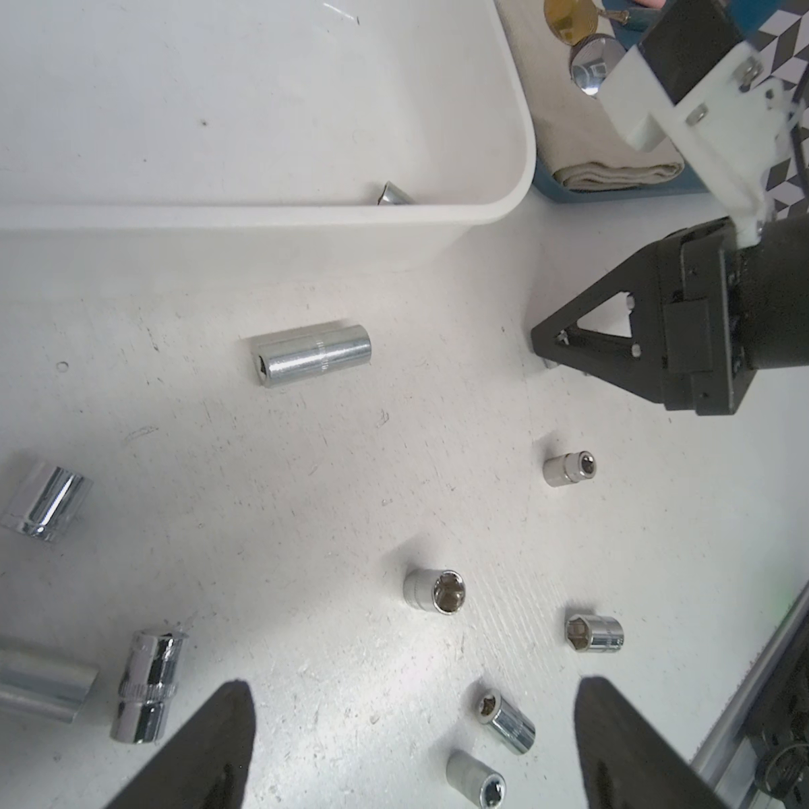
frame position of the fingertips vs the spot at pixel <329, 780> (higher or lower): Higher.
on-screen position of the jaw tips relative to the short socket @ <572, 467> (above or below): Below.
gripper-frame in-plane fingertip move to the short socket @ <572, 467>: 9.9 cm right, then 3.7 cm down.
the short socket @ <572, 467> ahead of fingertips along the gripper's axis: 13.8 cm.
